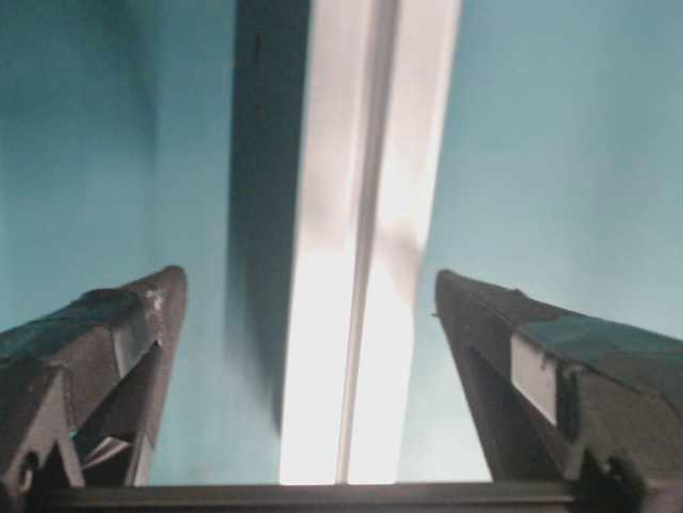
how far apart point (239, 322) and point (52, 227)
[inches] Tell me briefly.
Between point (239, 322) and point (52, 227), the distance is 2.5 inches.
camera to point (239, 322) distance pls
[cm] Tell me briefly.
Relative to the camera, point (239, 322) sits at a depth of 21.4 centimeters.
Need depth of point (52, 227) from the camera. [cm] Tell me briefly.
From where the picture was taken, point (52, 227) is about 20.0 centimeters away.
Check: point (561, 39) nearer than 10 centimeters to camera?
No
